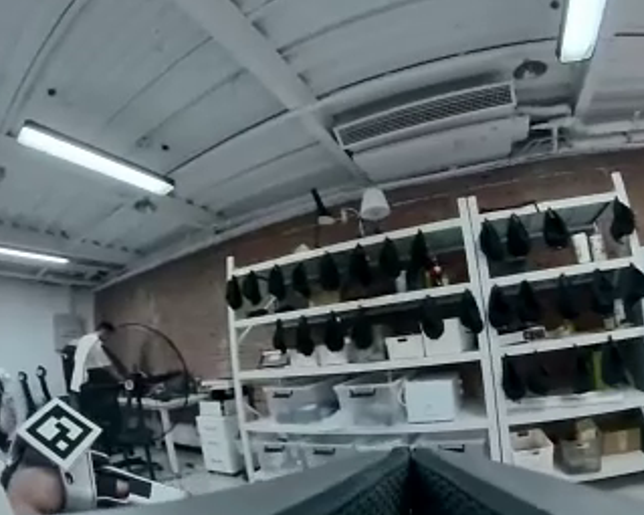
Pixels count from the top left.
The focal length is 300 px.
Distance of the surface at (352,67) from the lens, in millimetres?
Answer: 2103 millimetres
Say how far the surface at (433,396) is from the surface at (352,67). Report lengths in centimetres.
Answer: 237.6 centimetres
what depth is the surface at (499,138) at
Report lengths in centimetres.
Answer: 217.6 centimetres
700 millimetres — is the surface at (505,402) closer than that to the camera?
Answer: No
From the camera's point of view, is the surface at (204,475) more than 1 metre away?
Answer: Yes
